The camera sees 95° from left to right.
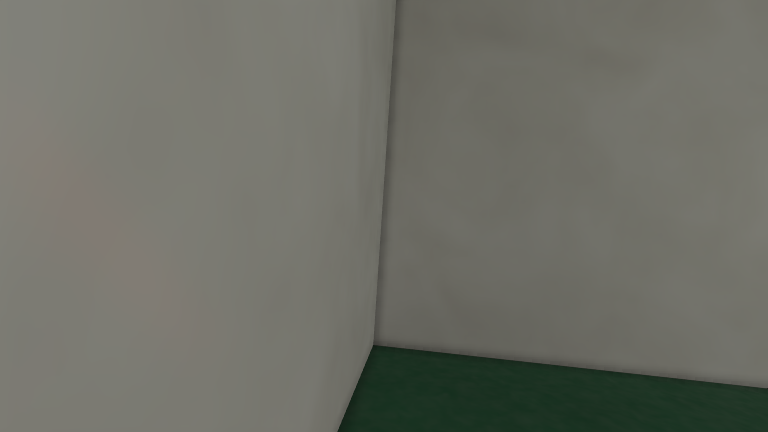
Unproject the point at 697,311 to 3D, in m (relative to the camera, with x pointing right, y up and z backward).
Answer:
(1.067, -0.325, -1.211)

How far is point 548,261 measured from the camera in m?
1.27

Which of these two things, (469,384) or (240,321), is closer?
(240,321)

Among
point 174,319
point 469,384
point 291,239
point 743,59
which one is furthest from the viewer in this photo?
point 743,59

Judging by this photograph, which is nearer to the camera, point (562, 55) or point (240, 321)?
point (240, 321)

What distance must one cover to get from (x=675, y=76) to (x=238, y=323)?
1557 mm

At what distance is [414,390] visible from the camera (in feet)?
3.32

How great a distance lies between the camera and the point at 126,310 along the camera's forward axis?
0.20m

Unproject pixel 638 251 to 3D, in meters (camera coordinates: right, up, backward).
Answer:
(0.883, -0.123, -1.233)

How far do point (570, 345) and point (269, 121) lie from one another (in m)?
1.31

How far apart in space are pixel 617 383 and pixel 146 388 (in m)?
1.36

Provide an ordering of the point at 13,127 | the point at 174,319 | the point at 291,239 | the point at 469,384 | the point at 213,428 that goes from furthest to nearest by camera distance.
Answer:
1. the point at 469,384
2. the point at 291,239
3. the point at 213,428
4. the point at 174,319
5. the point at 13,127

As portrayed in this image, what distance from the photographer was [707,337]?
47.51 inches

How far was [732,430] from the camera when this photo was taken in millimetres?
914

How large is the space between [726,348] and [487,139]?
3.506 ft

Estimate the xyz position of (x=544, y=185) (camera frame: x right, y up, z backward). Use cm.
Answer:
(57.4, 10.9, -127.0)

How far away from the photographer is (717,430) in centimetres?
90.9

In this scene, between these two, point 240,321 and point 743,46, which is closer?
point 240,321

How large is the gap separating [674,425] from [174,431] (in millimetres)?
1186

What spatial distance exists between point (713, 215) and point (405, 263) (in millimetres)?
1060

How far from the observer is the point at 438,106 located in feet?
4.32

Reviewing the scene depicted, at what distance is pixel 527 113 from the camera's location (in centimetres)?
127.8

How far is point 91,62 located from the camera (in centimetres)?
17.1
